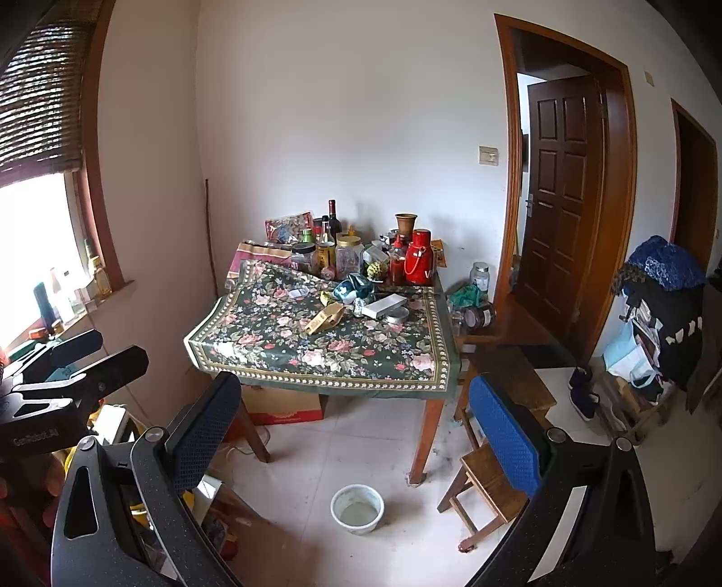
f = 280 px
Prompt: I need the actual distance from the spot at pixel <424, 106> to the spot at pixel <534, 405>, not the on-screen one.
Options: 49 inches | 79 inches
Response: 49 inches

Prompt: How far away does the spot at pixel <424, 106> sit from the point where this was shot?
Options: 26 inches | 76 inches | 37 inches | 53 inches
Response: 37 inches

Prompt: How far from the camera would you say the spot at pixel <308, 302> is?
Options: 17 inches | 73 inches | 35 inches
Response: 35 inches

Prompt: ok so the spot at pixel <431, 148> and the spot at pixel <244, 184>, which one is further away from the camera in this shot
Options: the spot at pixel <244, 184> | the spot at pixel <431, 148>
Response: the spot at pixel <244, 184>

